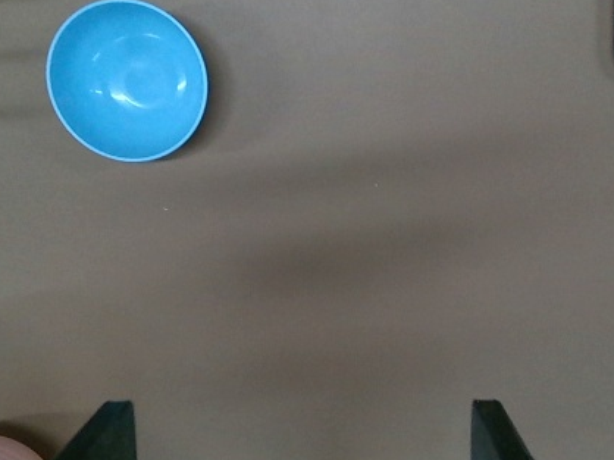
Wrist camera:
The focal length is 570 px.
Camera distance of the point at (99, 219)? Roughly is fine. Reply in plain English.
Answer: Relative to the camera, the point at (99, 219) sits at a depth of 22 in.
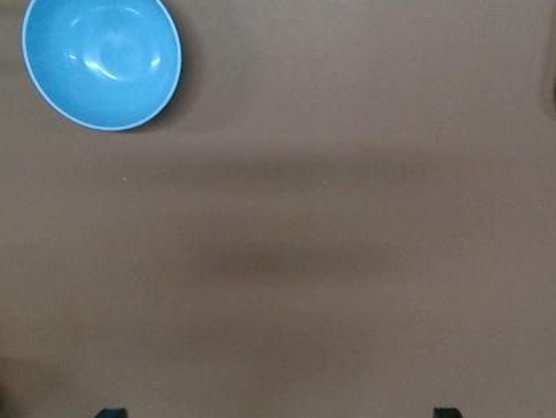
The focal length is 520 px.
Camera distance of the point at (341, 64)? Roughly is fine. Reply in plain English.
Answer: Relative to the camera, the point at (341, 64) sits at a depth of 20 in.
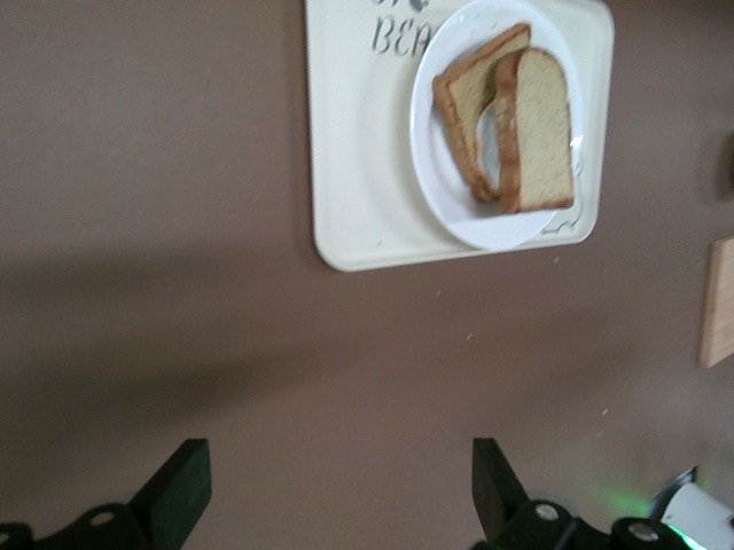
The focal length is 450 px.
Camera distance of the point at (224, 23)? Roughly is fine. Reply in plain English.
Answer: Relative to the camera, the point at (224, 23) sits at a depth of 12 in.
